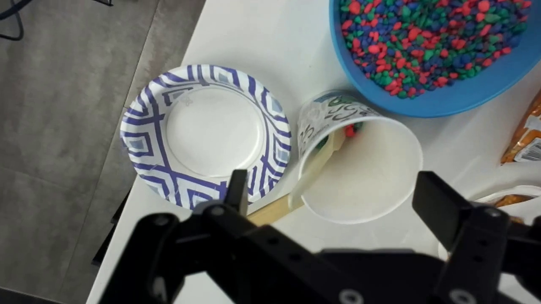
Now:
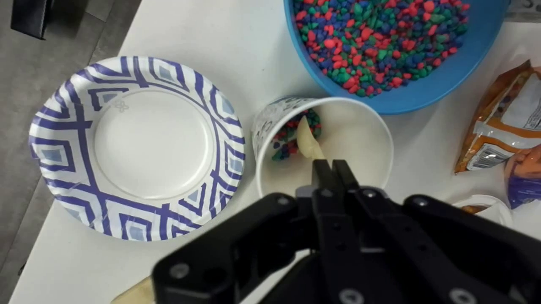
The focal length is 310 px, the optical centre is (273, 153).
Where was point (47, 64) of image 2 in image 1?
[115, 28]
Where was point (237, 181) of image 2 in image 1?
[283, 168]
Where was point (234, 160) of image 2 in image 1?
[281, 151]
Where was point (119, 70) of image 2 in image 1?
[186, 77]
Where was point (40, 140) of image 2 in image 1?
[128, 134]
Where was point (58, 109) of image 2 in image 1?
[140, 110]
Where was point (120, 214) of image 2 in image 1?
[188, 190]
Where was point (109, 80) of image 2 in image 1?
[178, 85]
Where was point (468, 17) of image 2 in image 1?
[528, 16]
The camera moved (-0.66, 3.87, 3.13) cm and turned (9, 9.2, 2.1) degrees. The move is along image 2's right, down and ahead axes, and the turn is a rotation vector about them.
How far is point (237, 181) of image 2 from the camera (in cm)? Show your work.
Match in image 1: (283, 168)
Lens distortion: small
Without the rotation = (283, 168) rotated by (-9, -9.2, -2.1) degrees = (234, 219)
Disparity in y = 219 - 181 = 38 px
Pixels from centre = 219 - 153 = 66 px
Depth = (focal length * move down - pixels from centre * move ahead) / disparity = (310 * 3.87 - 66 * 3.13) / 38 = (1199.7 - 206.58) / 38 = 993.12 / 38 = 26.1 cm
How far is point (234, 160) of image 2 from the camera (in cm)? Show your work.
Match in image 1: (281, 151)
Lens distortion: small
Without the rotation = (281, 151) rotated by (-9, -9.2, -2.1) degrees = (232, 201)
Disparity in y = 201 - 160 = 41 px
Pixels from centre = 201 - 153 = 48 px
Depth = (focal length * move down - pixels from centre * move ahead) / disparity = (310 * 3.87 - 48 * 3.13) / 41 = (1199.7 - 150.24) / 41 = 1049.46 / 41 = 25.6 cm
